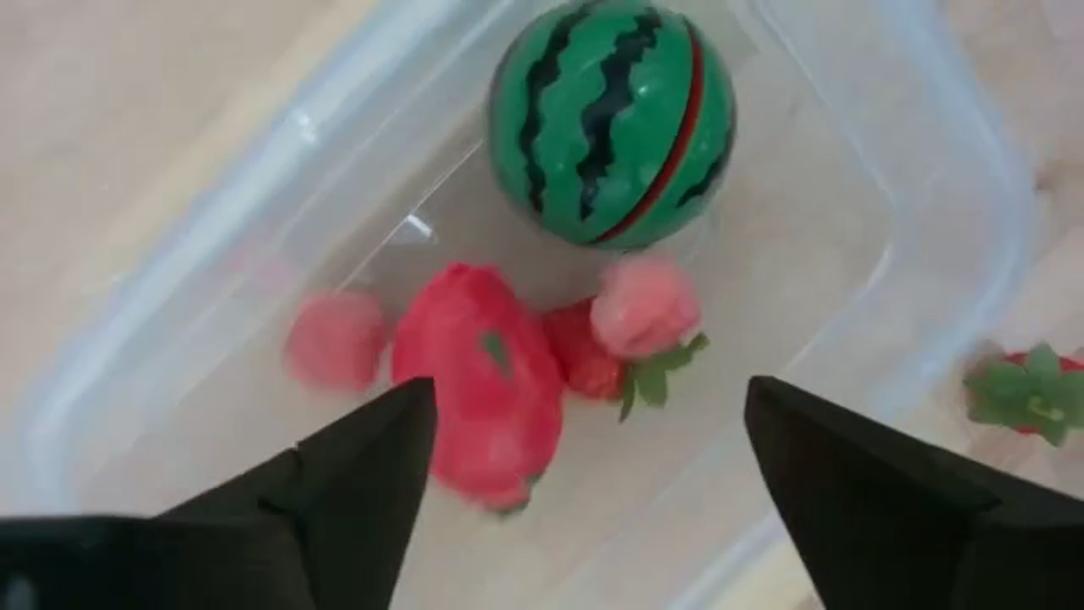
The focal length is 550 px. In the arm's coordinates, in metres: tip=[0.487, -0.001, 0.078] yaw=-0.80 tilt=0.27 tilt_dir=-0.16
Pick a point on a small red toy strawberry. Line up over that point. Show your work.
Small red toy strawberry: pixel (1025, 387)
Where the gripper would land: (550, 353)
Error right in the picture ≈ 0.186 m
Error up in the picture ≈ -0.028 m
Picture right, in the arm's axes = (cos(yaw), sin(yaw)) = (cos(-0.80), sin(-0.80)) = (0.697, -0.717)
Picture up, in the arm's axes = (-sin(yaw), cos(yaw)) = (0.717, 0.697)
Move = error right * picture right + error up * picture up = 0.186 * (0.697, -0.717) + (-0.028) * (0.717, 0.697) = (0.110, -0.153) m
Goal = tip + move = (0.487, -0.001) + (0.110, -0.153) = (0.597, -0.154) m
Length of the move = sqrt(0.110^2 + (-0.153)^2) = 0.188 m
Already lined up (within 0.02 m)? 0.188 >= 0.02, so no
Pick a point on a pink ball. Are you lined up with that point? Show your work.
Pink ball: pixel (646, 310)
Where the gripper would land: (550, 353)
Error right in the picture ≈ 0.023 m
Error up in the picture ≈ 0.012 m
Picture right, in the arm's axes = (cos(yaw), sin(yaw)) = (cos(-0.80), sin(-0.80)) = (0.697, -0.717)
Picture up, in the arm's axes = (-sin(yaw), cos(yaw)) = (0.717, 0.697)
Move = error right * picture right + error up * picture up = 0.023 * (0.697, -0.717) + 0.012 * (0.717, 0.697) = (0.025, -0.008) m
Goal = tip + move = (0.487, -0.001) + (0.025, -0.008) = (0.512, -0.009) m
Length of the move = sqrt(0.025^2 + (-0.008)^2) = 0.026 m
Lined up (within 0.02 m)? 0.026 >= 0.02, so no
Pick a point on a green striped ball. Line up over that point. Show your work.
Green striped ball: pixel (612, 92)
Where the gripper would land: (550, 353)
Error right in the picture ≈ 0.008 m
Error up in the picture ≈ 0.062 m
Picture right, in the arm's axes = (cos(yaw), sin(yaw)) = (cos(-0.80), sin(-0.80)) = (0.697, -0.717)
Picture up, in the arm's axes = (-sin(yaw), cos(yaw)) = (0.717, 0.697)
Move = error right * picture right + error up * picture up = 0.008 * (0.697, -0.717) + 0.062 * (0.717, 0.697) = (0.050, 0.037) m
Goal = tip + move = (0.487, -0.001) + (0.050, 0.037) = (0.537, 0.036) m
Length of the move = sqrt(0.050^2 + 0.037^2) = 0.062 m
Already lined up (within 0.02 m)? 0.062 >= 0.02, so no
